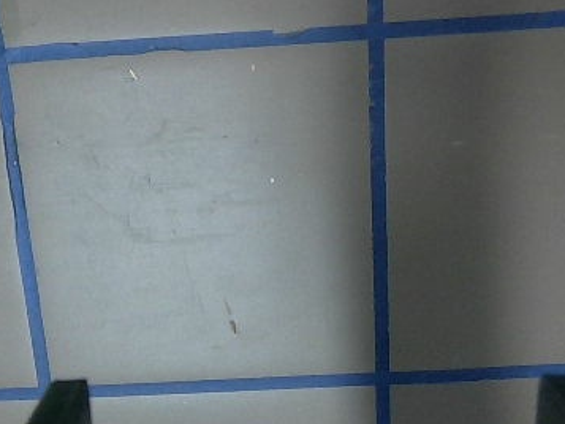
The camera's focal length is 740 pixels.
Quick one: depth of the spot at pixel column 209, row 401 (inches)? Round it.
21 inches
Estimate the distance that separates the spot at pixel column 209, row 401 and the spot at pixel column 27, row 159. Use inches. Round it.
8 inches
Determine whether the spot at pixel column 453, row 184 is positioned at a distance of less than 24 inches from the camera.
yes
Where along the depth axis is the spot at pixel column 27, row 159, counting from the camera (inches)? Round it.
19 inches
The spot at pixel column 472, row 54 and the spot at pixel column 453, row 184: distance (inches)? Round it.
3 inches
